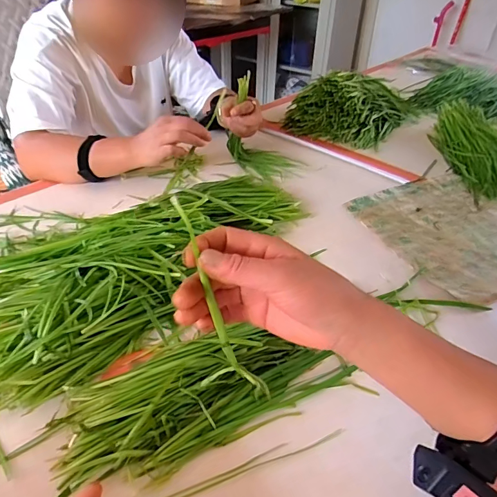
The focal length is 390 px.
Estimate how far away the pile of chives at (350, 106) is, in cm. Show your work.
Endpoints: (302, 89), (417, 115)
Physical size: about 27.3 cm
Size in pixels = sqrt((417 - 302)^2 + (115 - 89)^2) = 118 px
Depth = focal length * physical size / size in pixels = 390 * 27.3 / 118 = 90.2 cm
